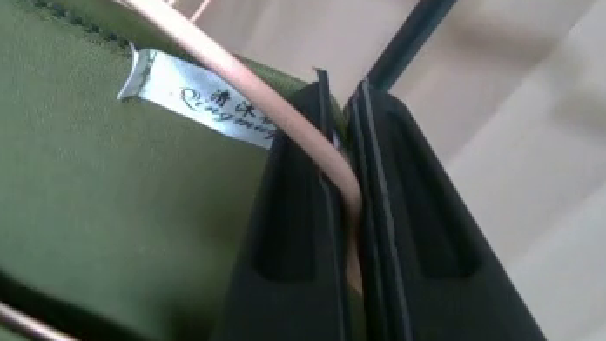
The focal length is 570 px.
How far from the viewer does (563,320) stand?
0.84 m

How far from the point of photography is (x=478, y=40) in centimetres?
57.0

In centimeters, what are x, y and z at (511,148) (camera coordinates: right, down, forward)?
(24.7, -2.6, 67.9)

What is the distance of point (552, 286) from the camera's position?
815 millimetres

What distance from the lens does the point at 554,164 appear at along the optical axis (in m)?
0.69

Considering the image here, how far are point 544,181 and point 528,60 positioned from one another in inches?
7.67

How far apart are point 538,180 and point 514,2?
263 millimetres

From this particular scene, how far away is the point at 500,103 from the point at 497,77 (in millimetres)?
38

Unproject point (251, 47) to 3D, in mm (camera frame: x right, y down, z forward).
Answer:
(-55, -130, 598)

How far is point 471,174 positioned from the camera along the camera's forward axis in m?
0.72

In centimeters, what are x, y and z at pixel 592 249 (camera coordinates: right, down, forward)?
(38.0, 10.4, 75.6)

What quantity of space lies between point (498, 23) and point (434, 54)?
71 mm

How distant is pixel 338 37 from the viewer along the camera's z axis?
0.57 metres

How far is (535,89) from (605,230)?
0.25 metres

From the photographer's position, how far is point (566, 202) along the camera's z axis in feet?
2.39

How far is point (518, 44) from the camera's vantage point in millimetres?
571

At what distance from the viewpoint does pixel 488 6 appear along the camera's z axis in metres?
0.54
